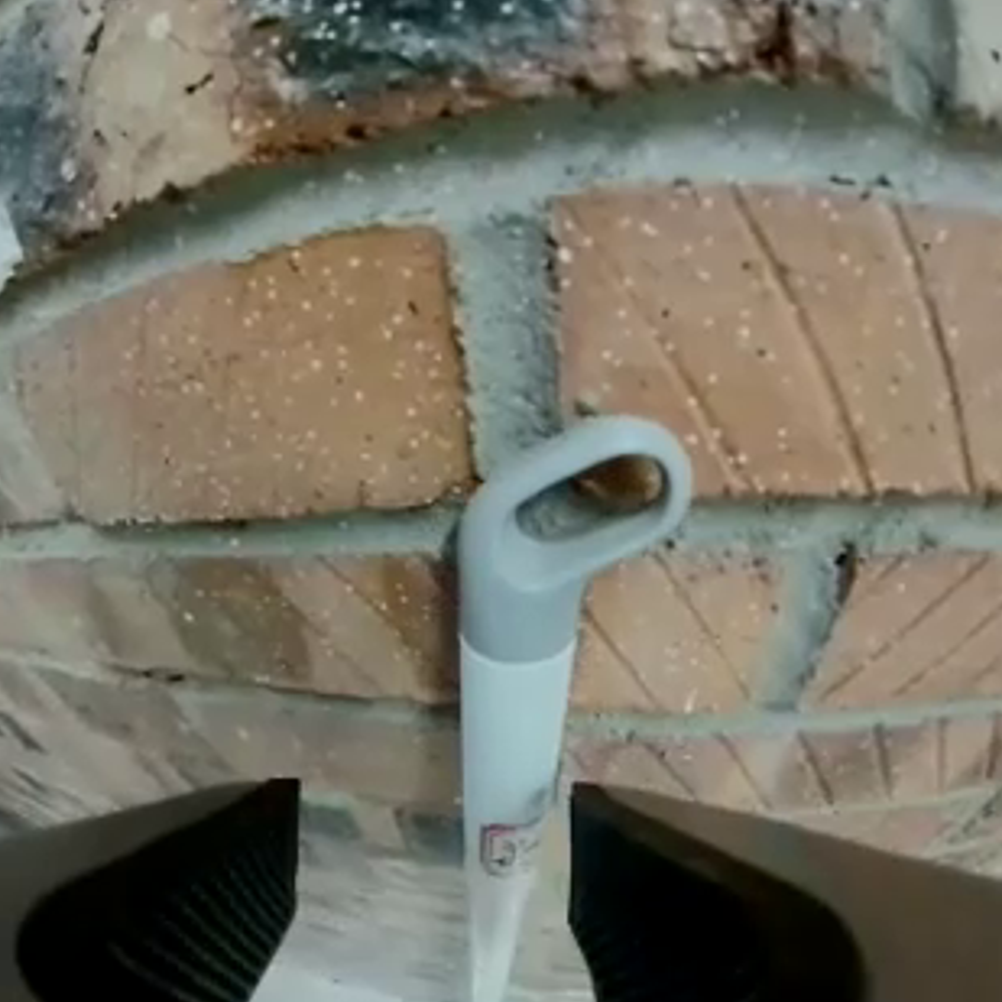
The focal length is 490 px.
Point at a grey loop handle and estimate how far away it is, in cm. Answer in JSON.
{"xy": [520, 585], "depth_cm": 7.0}
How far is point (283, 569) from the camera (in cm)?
10.8
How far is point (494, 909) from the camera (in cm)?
9.9
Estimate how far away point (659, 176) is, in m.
0.051
